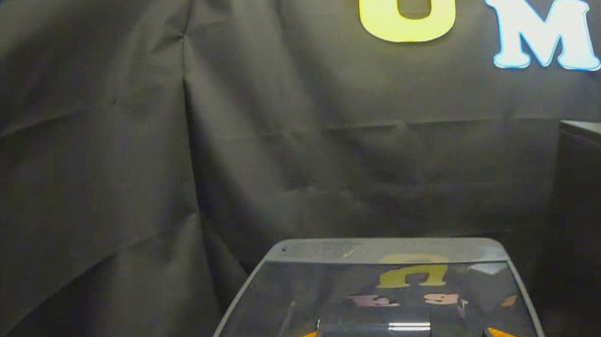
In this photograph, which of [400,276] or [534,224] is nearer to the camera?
[400,276]

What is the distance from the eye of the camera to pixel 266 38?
32.53 inches

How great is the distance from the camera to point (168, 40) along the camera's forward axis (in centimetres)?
80.6

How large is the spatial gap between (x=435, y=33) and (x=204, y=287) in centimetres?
102.8

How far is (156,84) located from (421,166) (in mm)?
767

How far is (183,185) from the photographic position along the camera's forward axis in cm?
87.2

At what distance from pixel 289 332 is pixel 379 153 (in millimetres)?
589

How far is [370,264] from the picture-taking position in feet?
1.491

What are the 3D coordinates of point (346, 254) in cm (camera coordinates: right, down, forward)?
(6.9, 15.5, 48.9)

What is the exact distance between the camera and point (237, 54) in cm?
83.0

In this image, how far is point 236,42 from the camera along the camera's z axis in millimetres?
824

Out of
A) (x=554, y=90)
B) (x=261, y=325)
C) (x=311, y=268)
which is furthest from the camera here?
(x=554, y=90)

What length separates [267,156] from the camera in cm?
87.8

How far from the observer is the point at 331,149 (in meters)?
0.856

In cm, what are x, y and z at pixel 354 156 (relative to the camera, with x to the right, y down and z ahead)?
(14.1, -3.8, 84.4)

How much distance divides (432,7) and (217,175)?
0.787 m

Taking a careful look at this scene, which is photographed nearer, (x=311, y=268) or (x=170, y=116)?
(x=311, y=268)

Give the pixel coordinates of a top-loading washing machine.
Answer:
[381,299]
